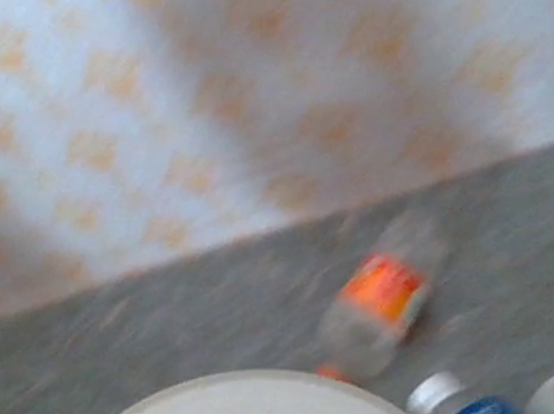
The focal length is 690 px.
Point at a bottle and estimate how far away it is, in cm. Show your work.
Location: (373, 314)
Edge pixels: (339, 368), (428, 219)
Apparent span = sqrt((428 - 339)^2 + (368 - 219)^2) = 174 px
True span: about 13.4 cm
Distance from the camera = focal length * true span / apparent span = 690 * 13.4 / 174 = 53.1 cm
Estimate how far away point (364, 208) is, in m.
0.656
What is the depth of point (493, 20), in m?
0.516
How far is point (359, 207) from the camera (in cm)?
66.0
